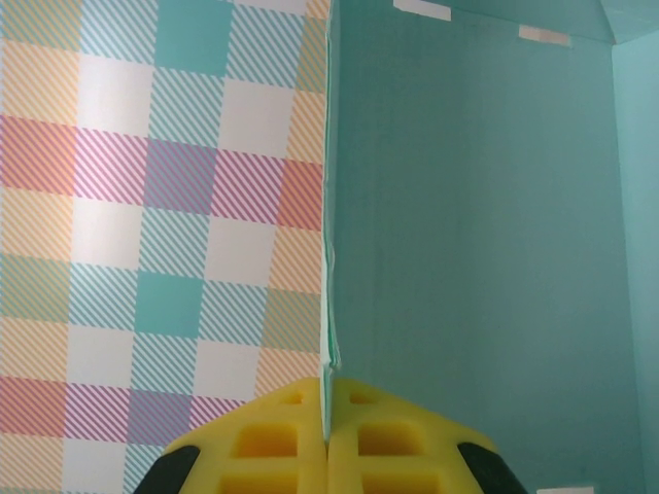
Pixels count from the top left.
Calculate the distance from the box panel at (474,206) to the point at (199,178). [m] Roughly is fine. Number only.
0.45
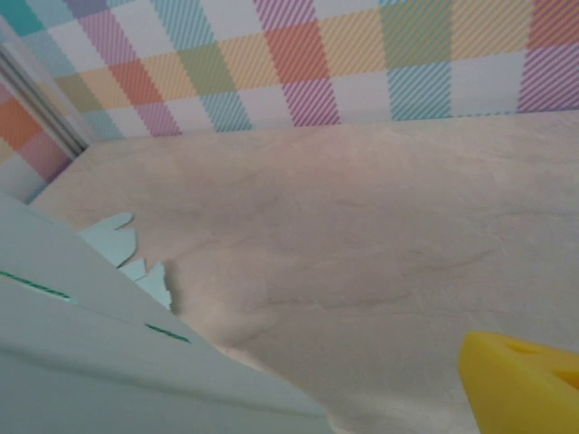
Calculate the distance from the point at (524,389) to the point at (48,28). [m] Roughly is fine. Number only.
0.87
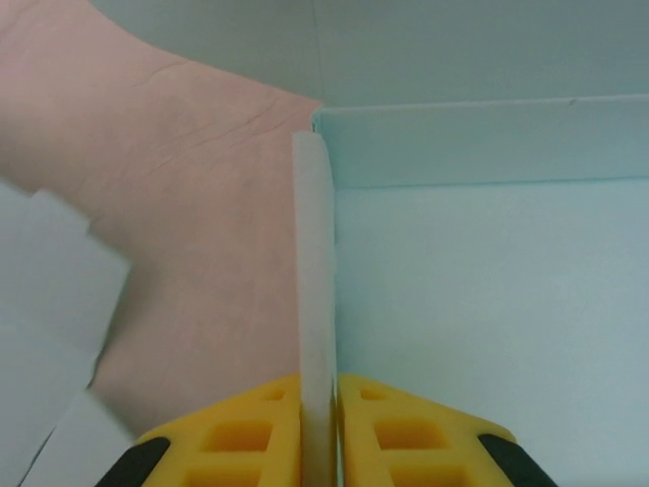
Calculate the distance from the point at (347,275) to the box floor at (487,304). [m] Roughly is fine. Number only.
0.04
